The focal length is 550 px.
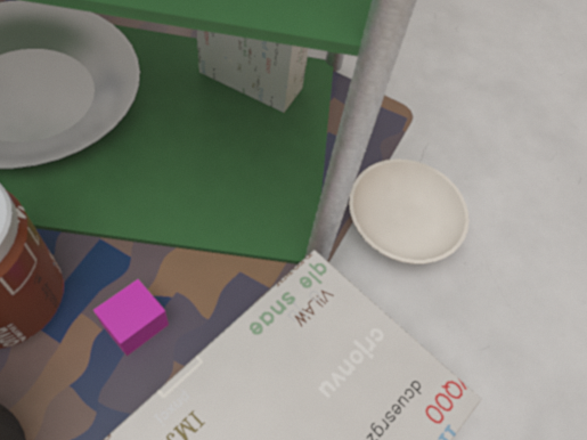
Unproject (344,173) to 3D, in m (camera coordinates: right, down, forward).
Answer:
(0.030, -0.027, 0.319)

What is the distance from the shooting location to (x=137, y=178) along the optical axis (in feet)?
1.519

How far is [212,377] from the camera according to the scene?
331 millimetres

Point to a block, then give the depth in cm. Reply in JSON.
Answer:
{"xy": [132, 317], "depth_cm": 37.9}

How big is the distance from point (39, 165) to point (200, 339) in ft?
0.658

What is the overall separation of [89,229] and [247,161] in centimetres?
14.2

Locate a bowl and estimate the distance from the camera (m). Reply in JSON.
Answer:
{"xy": [408, 211], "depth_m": 0.476}

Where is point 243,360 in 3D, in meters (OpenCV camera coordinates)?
(-0.031, 0.087, 0.338)

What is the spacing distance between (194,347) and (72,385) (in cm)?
8.5

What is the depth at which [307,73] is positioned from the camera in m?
0.547

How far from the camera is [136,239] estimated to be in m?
0.436

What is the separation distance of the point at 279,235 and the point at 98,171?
0.527 ft

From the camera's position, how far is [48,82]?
501mm

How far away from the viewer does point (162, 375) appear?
0.388 metres

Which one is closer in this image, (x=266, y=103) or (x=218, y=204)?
(x=218, y=204)

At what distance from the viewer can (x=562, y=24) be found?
2.108ft

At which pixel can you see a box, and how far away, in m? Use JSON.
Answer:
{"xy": [291, 408], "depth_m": 0.326}

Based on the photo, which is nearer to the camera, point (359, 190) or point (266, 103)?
point (359, 190)

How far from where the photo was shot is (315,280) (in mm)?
371

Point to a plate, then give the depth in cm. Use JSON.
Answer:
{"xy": [34, 82], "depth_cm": 49.9}
